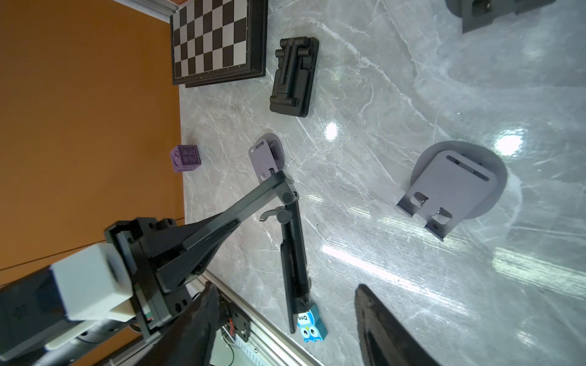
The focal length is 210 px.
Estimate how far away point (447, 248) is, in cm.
25.5
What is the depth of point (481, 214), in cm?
23.3
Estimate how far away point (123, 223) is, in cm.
19.3
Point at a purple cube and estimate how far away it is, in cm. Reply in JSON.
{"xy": [185, 158], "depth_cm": 56.3}
